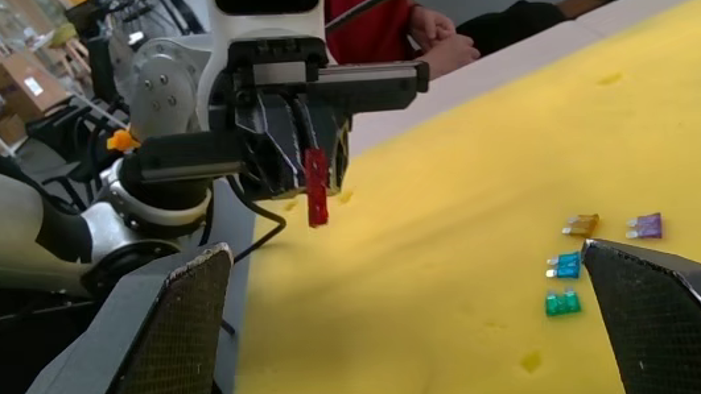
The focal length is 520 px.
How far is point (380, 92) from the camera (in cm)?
19.8
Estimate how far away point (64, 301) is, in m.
0.342
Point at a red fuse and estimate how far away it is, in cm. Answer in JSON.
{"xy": [316, 158], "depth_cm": 13.4}
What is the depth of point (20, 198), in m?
0.303
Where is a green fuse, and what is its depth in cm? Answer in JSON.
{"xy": [560, 303], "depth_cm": 28.0}
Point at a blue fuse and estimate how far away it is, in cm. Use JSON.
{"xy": [565, 264], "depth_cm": 30.0}
